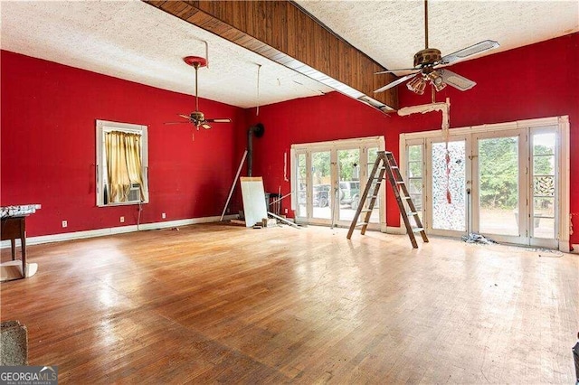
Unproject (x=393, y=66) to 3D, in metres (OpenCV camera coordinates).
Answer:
(2.04, -2.46, 5.86)

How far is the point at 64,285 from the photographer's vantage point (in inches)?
135

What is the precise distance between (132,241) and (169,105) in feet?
11.8

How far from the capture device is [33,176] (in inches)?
217

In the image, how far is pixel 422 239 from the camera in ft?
18.8

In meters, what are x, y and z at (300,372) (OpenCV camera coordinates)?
(0.07, 1.11, 1.84)

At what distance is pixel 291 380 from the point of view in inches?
69.5

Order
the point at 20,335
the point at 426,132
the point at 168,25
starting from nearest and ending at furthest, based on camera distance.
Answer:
the point at 20,335 < the point at 168,25 < the point at 426,132

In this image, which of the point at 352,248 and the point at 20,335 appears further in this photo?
the point at 352,248

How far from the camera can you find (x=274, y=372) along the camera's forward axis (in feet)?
6.06

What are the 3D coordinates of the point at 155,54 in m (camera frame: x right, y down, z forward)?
(-2.40, -2.46, 5.35)

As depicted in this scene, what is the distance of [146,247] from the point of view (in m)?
5.37

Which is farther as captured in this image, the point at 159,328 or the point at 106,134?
the point at 106,134

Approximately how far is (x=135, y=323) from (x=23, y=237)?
2.39m

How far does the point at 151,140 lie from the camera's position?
7.24 metres

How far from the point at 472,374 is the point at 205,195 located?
24.9 feet

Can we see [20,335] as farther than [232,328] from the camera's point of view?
No

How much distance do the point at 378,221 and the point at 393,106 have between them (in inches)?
102

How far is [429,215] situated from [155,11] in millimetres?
5962

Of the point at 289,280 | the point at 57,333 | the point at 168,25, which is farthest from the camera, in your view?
the point at 168,25

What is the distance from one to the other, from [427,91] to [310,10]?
336 cm

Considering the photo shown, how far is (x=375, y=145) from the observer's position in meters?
6.93

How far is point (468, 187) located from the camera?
571 cm
